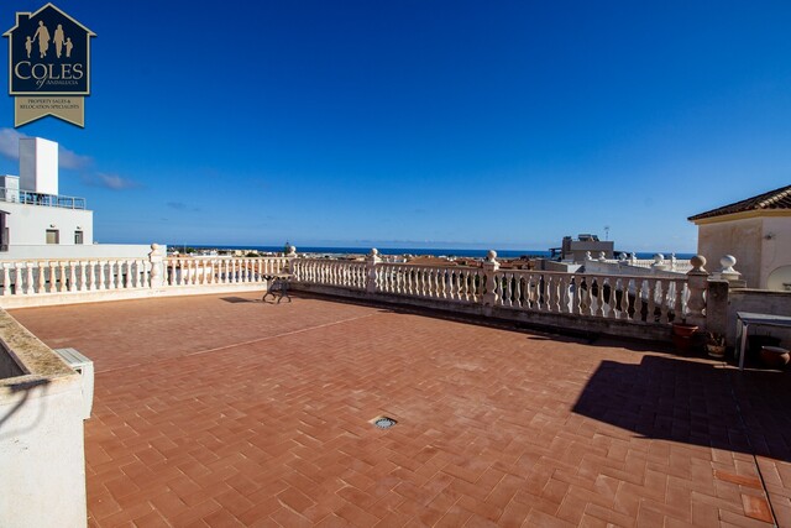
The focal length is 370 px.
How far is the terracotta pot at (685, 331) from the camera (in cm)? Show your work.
Opposite edges: (672, 327), (697, 331)
Real size ≈ 40.1 cm
Apparent size = √((697 - 672)² + (331 - 327)²) = 25 px
Depth = focal length · real size / apparent size = 370 · 40.1 / 25 = 593.5 cm
